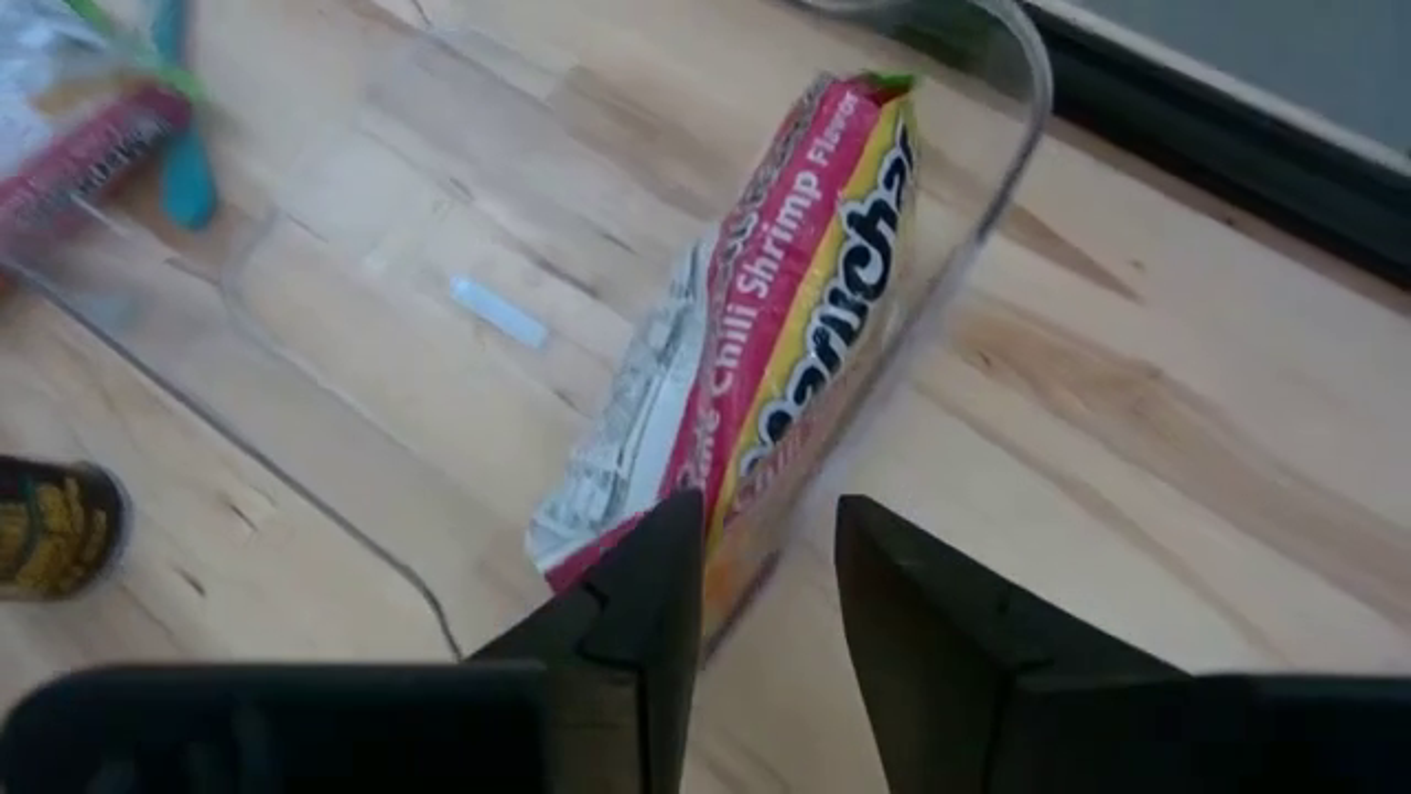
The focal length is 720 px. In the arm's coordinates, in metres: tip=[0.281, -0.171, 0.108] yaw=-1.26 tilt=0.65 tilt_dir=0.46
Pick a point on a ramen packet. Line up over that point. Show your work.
Ramen packet: at (95, 102)
Going straight down, the gripper lands at: (784, 569)
Offset right in the picture: about -0.249 m
Offset up in the picture: about 0.167 m
Picture right, in the arm's axes = (cos(yaw), sin(yaw)) = (cos(-1.26), sin(-1.26)) = (0.306, -0.952)
Picture up, in the arm's axes = (-sin(yaw), cos(yaw)) = (0.952, 0.306)
Move = offset right * picture right + offset up * picture up = -0.249 * (0.306, -0.952) + 0.167 * (0.952, 0.306) = (0.083, 0.288) m
Target = tip + move = (0.281, -0.171) + (0.083, 0.288) = (0.364, 0.117) m
Distance to move = sqrt(0.083^2 + 0.288^2) = 0.300 m
Already lined up (within 0.02 m)? 0.300 >= 0.02, so no
